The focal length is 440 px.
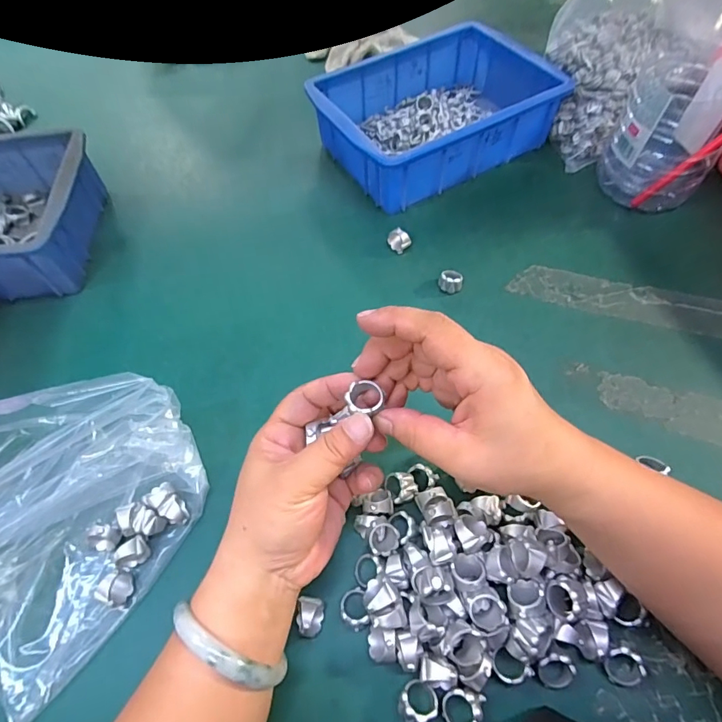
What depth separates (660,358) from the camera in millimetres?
373

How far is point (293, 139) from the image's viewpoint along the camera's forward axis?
0.543 metres

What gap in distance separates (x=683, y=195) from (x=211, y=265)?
48.6 centimetres

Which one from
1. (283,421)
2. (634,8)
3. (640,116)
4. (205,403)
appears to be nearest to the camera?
(283,421)

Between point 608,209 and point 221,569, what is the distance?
485 mm

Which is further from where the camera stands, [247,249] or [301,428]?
[247,249]

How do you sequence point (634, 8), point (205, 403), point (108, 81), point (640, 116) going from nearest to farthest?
point (205, 403) → point (640, 116) → point (634, 8) → point (108, 81)

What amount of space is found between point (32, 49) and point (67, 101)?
0.593ft

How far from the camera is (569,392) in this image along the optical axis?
14.31 inches

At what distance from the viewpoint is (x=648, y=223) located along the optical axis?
0.459m

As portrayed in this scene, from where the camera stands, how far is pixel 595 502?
0.220m

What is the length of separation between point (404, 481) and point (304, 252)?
10.21 inches

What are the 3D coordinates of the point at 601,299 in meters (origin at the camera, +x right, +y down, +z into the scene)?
(0.219, -0.056, 0.405)

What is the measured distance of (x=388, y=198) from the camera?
45.9 centimetres

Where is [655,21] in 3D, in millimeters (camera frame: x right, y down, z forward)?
(317, -365, 478)

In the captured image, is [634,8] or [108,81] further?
[108,81]

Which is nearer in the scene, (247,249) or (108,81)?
(247,249)

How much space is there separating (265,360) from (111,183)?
324 mm

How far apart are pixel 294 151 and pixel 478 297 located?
0.971 ft

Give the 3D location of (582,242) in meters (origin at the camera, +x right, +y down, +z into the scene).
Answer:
(0.221, -0.119, 0.444)

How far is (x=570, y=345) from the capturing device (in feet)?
1.250

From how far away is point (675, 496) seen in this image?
227mm

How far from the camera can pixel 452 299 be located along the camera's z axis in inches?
16.31
